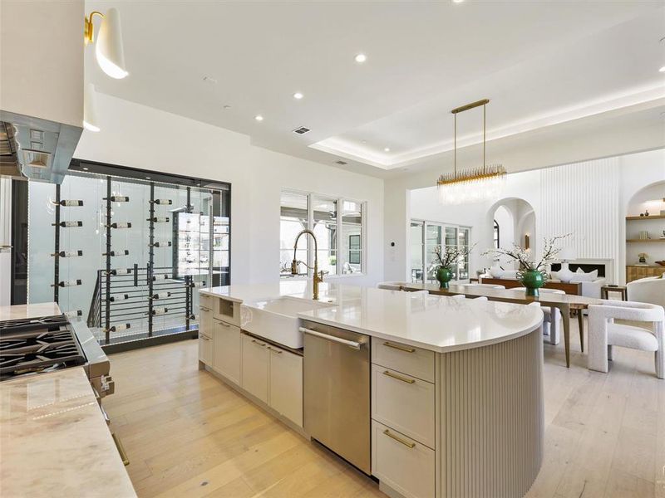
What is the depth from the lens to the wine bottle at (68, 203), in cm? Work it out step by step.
Opposite edges: (54, 203), (83, 203)
Real size across the line of sight ~ 33.3 cm
Size in pixels = 83 - 54 = 29 px
Focal length ~ 320 px
Depth = focal length * real size / size in pixels = 320 * 33.3 / 29 = 367.4 cm
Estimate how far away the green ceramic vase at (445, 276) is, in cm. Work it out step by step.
Opposite edges: (444, 266), (444, 289)
Real size across the line of sight ~ 33.9 cm
Size in pixels = 289 - 266 = 23 px
Depth = focal length * real size / size in pixels = 320 * 33.9 / 23 = 471.7 cm
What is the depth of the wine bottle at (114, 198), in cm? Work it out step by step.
Opposite edges: (103, 198), (129, 200)
Real size across the line of sight ~ 33.2 cm
Size in pixels = sqrt((129 - 103)**2 + (200 - 198)**2) = 26 px
Depth = focal length * real size / size in pixels = 320 * 33.2 / 26 = 408.6 cm
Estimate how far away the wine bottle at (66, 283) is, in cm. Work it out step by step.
Opposite edges: (50, 285), (82, 282)
Real size across the line of sight ~ 36.3 cm
Size in pixels = sqrt((82 - 50)**2 + (285 - 282)**2) = 32 px
Depth = focal length * real size / size in pixels = 320 * 36.3 / 32 = 363.0 cm
